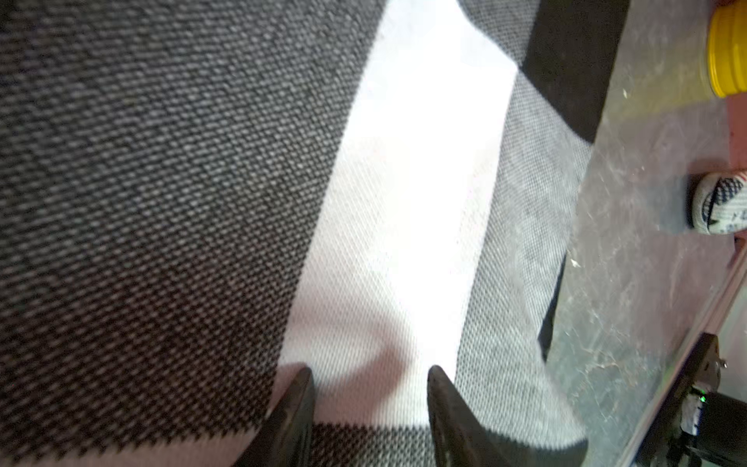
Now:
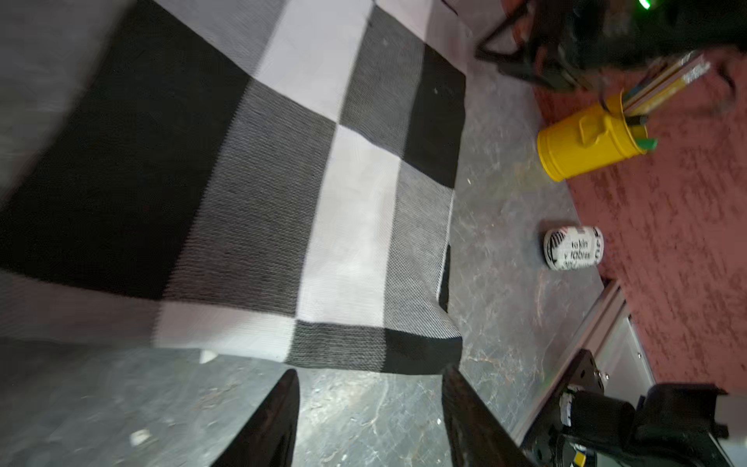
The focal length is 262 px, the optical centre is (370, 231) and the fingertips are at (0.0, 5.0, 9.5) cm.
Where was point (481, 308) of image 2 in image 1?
[616, 294]
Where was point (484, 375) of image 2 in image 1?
[608, 384]
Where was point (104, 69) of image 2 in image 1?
out of view
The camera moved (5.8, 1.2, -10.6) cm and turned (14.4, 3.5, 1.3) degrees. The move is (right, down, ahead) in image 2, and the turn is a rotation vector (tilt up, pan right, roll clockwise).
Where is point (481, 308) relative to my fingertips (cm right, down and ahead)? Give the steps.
In image 1: (616, 294)
Lens distortion: small
With the camera's turn undone = (616, 294) rotated by (-14.4, -3.5, -1.3) degrees = (610, 358)
Parallax in x = 610 - 481 = 129 px
Pixels from centre = 610 - 370 = 240 px
Depth = (focal length * move right - pixels from centre * move ahead) / parallax = (262 * 5.8 - 240 * (-10.6)) / 129 = (1519.6 - (-2544)) / 129 = 4063.6 / 129 = 31.5 cm
Right of the camera: about 13.3 cm
Down from the camera: about 8.6 cm
Offset = (right, down, depth) - fingertips = (13.3, 8.6, 31.5) - (0.0, 5.0, 9.5) = (13.3, 3.6, 22.0) cm
If I closed now, would that point be between the fingertips? no
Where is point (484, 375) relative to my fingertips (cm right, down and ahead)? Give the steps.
In image 1: (608, 384)
Lens distortion: small
With the camera's turn undone = (608, 384) rotated by (-14.4, -3.5, -1.3) degrees = (628, 470)
Parallax in x = 628 - 484 = 144 px
Pixels from centre = 628 - 370 = 258 px
Depth = (focal length * move right - pixels from centre * move ahead) / parallax = (262 * 5.8 - 258 * (-10.6)) / 144 = (1519.6 - (-2734.8)) / 144 = 4254.4 / 144 = 29.5 cm
Right of the camera: about 12.8 cm
Down from the camera: about 15.2 cm
Offset = (right, down, depth) - fingertips = (12.8, 15.2, 29.5) - (0.0, 5.0, 9.5) = (12.8, 10.2, 20.0) cm
If I closed now, would that point be between the fingertips? no
